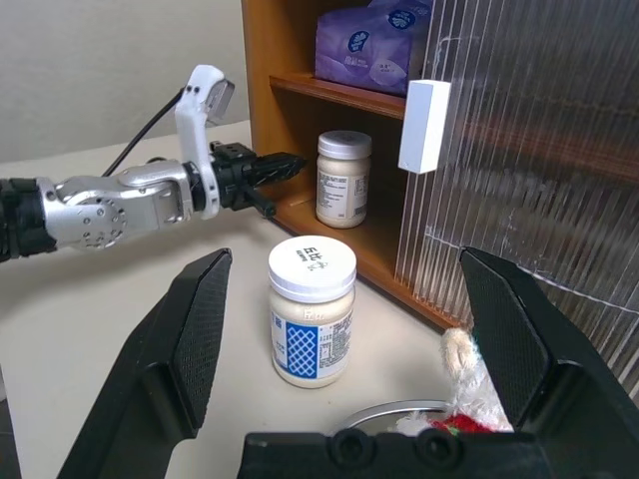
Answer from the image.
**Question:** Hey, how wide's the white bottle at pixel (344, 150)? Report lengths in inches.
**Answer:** 1.9 inches.

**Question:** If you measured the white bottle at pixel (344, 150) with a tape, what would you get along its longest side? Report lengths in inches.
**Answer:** 3.8 inches.

